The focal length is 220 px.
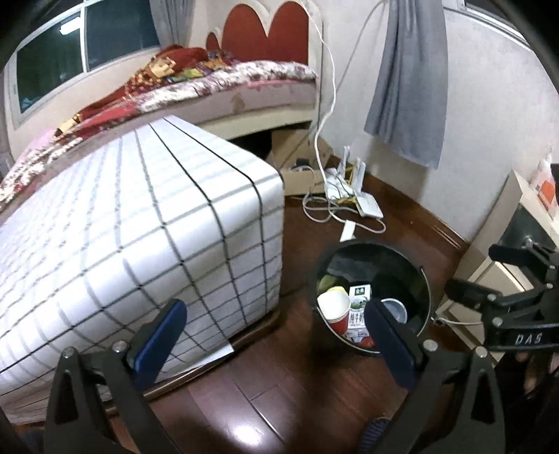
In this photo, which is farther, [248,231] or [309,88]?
[309,88]

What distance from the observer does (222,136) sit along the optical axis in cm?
74.9

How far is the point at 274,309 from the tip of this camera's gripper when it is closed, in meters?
0.359

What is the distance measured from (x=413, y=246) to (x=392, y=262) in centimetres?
42.2

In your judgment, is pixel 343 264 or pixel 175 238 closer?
pixel 175 238

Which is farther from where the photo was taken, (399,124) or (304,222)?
(304,222)

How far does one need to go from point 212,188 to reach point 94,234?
5.51 inches

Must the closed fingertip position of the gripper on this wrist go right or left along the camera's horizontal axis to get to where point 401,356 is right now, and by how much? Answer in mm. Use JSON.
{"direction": "right", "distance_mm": 52}

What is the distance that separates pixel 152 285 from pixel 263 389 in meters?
0.411

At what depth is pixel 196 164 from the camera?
0.239 metres

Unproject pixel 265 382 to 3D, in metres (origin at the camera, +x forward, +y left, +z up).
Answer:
(0.428, 0.020, -0.346)

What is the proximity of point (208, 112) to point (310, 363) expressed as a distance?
0.844 m

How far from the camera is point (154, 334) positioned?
0.250ft

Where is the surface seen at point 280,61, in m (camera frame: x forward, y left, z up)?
(0.884, -0.038, 0.976)

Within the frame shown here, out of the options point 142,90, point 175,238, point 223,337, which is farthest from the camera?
point 142,90

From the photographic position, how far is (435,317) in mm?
490

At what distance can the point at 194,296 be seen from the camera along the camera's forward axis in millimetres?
226

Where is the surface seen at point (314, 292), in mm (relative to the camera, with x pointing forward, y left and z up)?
(339, -68, -89)

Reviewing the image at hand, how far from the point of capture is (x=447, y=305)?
0.448 meters

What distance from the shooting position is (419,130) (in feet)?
1.560

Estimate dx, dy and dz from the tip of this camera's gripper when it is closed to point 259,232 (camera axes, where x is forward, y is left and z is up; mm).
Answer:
(104, 15, 40)

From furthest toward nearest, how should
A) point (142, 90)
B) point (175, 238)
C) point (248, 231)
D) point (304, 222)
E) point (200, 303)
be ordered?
point (142, 90)
point (304, 222)
point (200, 303)
point (248, 231)
point (175, 238)

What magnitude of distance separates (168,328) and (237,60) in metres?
1.696

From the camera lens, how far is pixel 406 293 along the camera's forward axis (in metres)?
0.391

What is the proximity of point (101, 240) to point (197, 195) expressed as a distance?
111 mm

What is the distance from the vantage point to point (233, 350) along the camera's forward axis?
0.404 metres

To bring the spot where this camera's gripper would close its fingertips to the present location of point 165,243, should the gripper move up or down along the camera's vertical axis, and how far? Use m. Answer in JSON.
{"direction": "up", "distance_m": 0.029}
